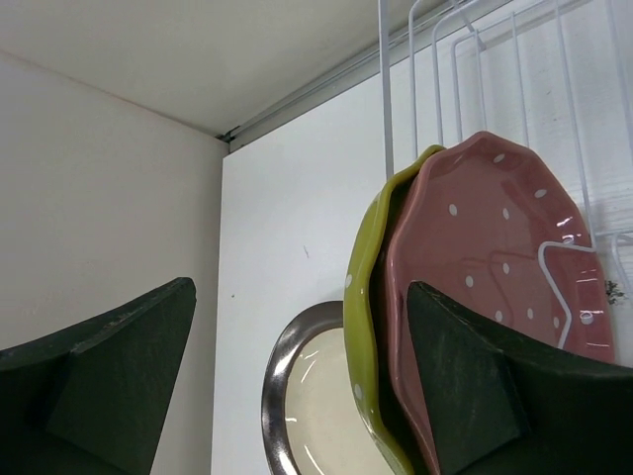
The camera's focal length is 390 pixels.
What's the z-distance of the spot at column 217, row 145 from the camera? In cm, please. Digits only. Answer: 69.7
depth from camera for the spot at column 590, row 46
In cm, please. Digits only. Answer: 29.1
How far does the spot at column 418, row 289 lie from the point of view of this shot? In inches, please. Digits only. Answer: 5.3
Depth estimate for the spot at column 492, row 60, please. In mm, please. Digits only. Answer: 345
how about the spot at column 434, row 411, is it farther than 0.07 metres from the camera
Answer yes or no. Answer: yes
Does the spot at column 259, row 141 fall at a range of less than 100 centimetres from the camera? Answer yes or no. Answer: yes
